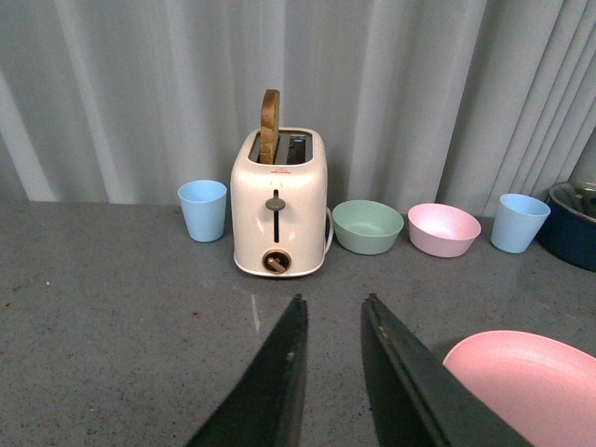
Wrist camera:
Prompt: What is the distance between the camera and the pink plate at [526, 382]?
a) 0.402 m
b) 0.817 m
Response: a)

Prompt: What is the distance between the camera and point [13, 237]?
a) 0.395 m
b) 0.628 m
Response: b)

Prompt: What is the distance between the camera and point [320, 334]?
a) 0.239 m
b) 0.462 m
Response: b)

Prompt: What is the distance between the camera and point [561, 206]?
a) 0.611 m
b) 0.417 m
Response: a)

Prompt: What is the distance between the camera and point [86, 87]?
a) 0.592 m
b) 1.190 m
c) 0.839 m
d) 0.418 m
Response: a)

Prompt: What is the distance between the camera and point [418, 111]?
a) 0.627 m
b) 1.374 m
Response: a)

